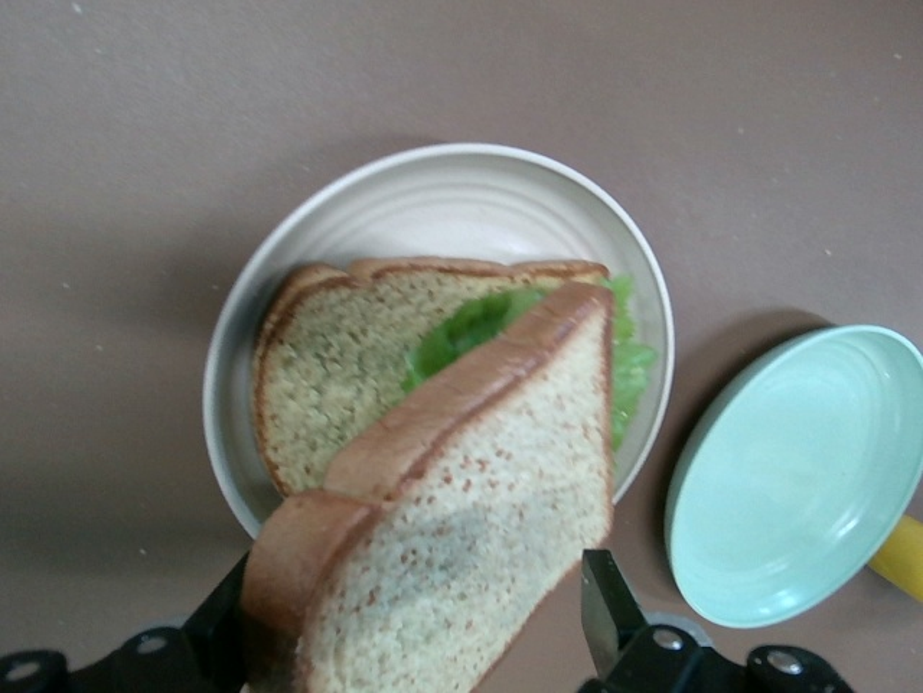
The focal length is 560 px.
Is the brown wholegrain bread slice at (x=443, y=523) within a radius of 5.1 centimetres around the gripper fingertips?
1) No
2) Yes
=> 2)
